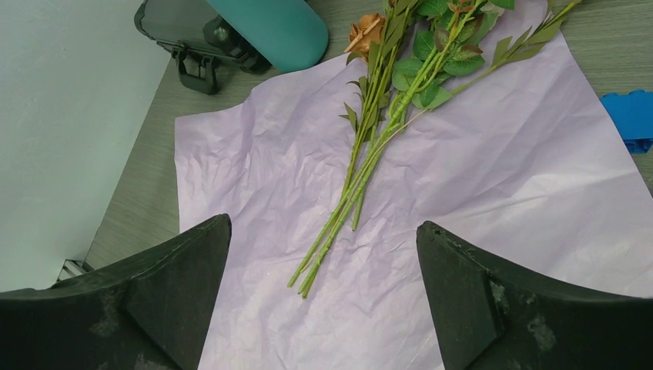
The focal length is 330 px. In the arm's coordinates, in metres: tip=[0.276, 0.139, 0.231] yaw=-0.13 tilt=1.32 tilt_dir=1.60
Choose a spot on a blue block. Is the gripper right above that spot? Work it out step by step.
Blue block: at (629, 108)
Spot straight below the gripper: (441, 276)
Gap right in the image ≈ 0.165 m
Gap up in the image ≈ 0.113 m
Image right, in the arm's axes = (cos(yaw), sin(yaw)) = (cos(-0.13), sin(-0.13)) = (0.992, -0.130)
Image up, in the arm's axes = (-sin(yaw), cos(yaw)) = (0.130, 0.992)
Move = gap right × image right + gap up × image up = 0.165 × (0.992, -0.130) + 0.113 × (0.130, 0.992) = (0.178, 0.091) m
New position = tip + move = (0.276, 0.139) + (0.178, 0.091) = (0.454, 0.230) m
Distance to move = √(0.178² + 0.091²) = 0.200 m
Lined up (within 0.02 m)? 0.200 ≥ 0.02, so no
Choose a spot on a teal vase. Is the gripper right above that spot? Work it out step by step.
Teal vase: at (279, 25)
Spot straight below the gripper: (441, 276)
Gap right in the image ≈ -0.143 m
Gap up in the image ≈ 0.313 m
Image right, in the arm's axes = (cos(yaw), sin(yaw)) = (cos(-0.13), sin(-0.13)) = (0.992, -0.130)
Image up, in the arm's axes = (-sin(yaw), cos(yaw)) = (0.130, 0.992)
Move = gap right × image right + gap up × image up = -0.143 × (0.992, -0.130) + 0.313 × (0.130, 0.992) = (-0.101, 0.329) m
New position = tip + move = (0.276, 0.139) + (-0.101, 0.329) = (0.175, 0.468) m
Distance to move = √((-0.101)² + 0.329²) = 0.344 m
Lined up (within 0.02 m)? 0.344 ≥ 0.02, so no
